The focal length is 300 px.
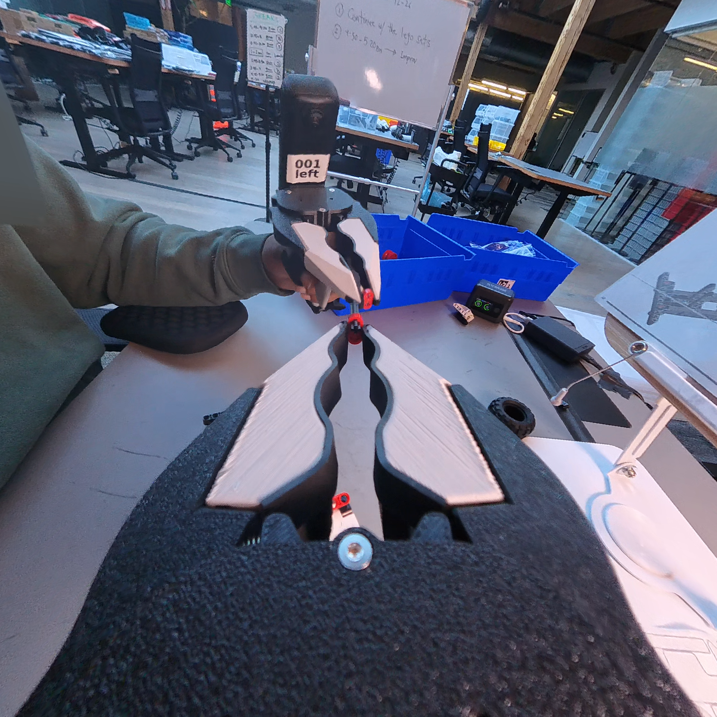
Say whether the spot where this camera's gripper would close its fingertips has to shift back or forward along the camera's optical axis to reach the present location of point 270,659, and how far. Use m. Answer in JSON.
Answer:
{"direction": "back", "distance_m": 0.112}

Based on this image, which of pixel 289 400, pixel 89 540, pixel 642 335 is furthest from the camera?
pixel 642 335

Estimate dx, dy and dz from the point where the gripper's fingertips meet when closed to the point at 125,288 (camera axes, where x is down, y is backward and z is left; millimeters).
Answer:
(-73, -224, 292)

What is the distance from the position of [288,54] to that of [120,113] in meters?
3.758

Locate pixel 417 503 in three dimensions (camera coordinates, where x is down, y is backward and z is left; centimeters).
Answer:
(3.3, -6.8, -1.3)

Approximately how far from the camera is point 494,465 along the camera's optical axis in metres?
0.071

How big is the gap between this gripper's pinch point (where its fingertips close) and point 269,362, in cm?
26.8

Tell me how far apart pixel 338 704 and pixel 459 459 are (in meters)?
0.048

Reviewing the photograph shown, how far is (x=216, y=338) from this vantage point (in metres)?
0.387

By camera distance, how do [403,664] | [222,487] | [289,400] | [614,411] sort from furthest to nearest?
[614,411] → [289,400] → [222,487] → [403,664]

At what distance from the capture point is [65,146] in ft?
10.052

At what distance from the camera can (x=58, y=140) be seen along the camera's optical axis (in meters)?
3.167

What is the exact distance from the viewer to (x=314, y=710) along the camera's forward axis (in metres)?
0.037

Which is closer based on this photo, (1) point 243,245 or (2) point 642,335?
(2) point 642,335

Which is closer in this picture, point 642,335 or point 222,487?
point 222,487

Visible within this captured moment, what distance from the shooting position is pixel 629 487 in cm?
34.2

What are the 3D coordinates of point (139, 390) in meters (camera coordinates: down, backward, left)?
(0.034, -0.324, 0.236)

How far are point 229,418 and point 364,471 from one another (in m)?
0.244

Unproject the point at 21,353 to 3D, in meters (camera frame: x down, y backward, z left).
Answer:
(-0.005, -0.268, 0.300)

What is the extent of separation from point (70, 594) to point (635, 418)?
25.79 inches

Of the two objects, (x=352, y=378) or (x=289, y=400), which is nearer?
(x=289, y=400)

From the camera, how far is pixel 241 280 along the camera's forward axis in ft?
1.189

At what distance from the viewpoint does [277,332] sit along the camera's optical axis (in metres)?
0.444

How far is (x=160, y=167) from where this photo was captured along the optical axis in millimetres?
3235

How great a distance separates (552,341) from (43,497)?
0.684 meters

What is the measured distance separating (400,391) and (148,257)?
1.328 ft

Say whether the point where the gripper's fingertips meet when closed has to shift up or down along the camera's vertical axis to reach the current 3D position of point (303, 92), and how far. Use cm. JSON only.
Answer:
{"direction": "up", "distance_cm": 18.2}
